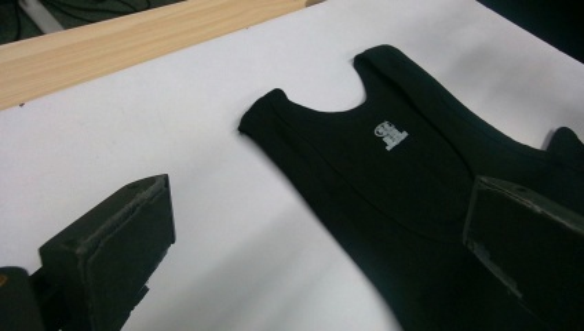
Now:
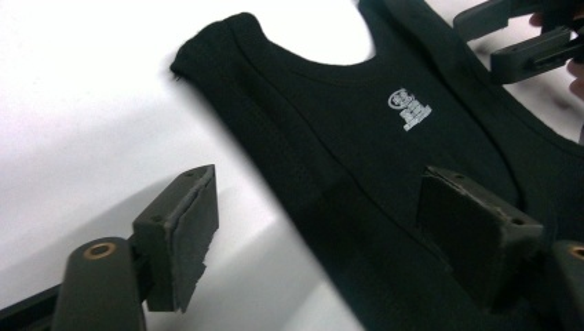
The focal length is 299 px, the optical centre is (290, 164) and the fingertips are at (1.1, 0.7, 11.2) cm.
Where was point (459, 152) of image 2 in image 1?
[428, 161]
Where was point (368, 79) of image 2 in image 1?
[360, 118]
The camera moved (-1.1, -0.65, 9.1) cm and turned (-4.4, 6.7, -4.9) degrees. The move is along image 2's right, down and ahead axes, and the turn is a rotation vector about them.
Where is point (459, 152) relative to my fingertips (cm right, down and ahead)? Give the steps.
In image 1: (428, 161)
Lens distortion: small
With the camera's turn undone = (428, 161) rotated by (4.4, -6.7, 4.9) degrees = (389, 148)
Parallax in x = 389 − 459 = -70 px
Pixels from centre = 389 − 290 = 99 px
Depth = (focal length × move right − pixels from centre × move ahead) / parallax = (299 × (-1.1) − 99 × 9.1) / (-70) = (-328.9 − 900.9) / (-70) = -1229.8 / (-70) = 17.6 cm
Right of the camera = (x − centre x) × depth / focal length = (459 − 290) × 17.6 / 299 = 9.9 cm
Down from the camera = (y − centre y) × depth / focal length = (152 − 164) × 17.6 / 299 = -0.7 cm
From the fingertips = (right, down, depth) − fingertips = (9.9, -0.7, 17.6) − (1.1, 0.7, 11.2) = (8.8, -1.4, 6.4) cm
Between the fingers? no
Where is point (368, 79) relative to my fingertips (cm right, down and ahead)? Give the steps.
In image 1: (360, 118)
Lens distortion: small
With the camera's turn undone = (360, 118) rotated by (4.4, -6.7, 4.9) degrees = (329, 100)
Parallax in x = 329 − 368 = -39 px
Pixels from centre = 329 − 290 = 39 px
Depth = (focal length × move right − pixels from centre × move ahead) / parallax = (299 × (-1.1) − 39 × 9.1) / (-39) = (-328.9 − 354.9) / (-39) = -683.8 / (-39) = 17.5 cm
Right of the camera = (x − centre x) × depth / focal length = (368 − 290) × 17.5 / 299 = 4.6 cm
Down from the camera = (y − centre y) × depth / focal length = (79 − 164) × 17.5 / 299 = -5.0 cm
From the fingertips = (right, down, depth) − fingertips = (4.6, -5.0, 17.5) − (1.1, 0.7, 11.2) = (3.5, -5.7, 6.3) cm
Between the fingers? no
